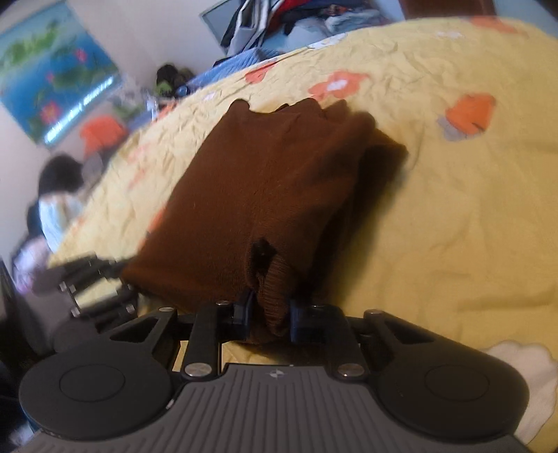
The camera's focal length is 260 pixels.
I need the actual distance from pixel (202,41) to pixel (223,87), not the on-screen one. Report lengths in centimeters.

approx 227.6 cm

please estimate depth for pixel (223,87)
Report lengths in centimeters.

Pixel (223,87) sits about 60.7 cm away.

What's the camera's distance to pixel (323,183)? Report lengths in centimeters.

14.5 cm or so.

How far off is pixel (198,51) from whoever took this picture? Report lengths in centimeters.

I'd estimate 217.6 cm.

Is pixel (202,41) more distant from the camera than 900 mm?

Yes

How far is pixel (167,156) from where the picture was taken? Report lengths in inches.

Approximately 18.6 in.

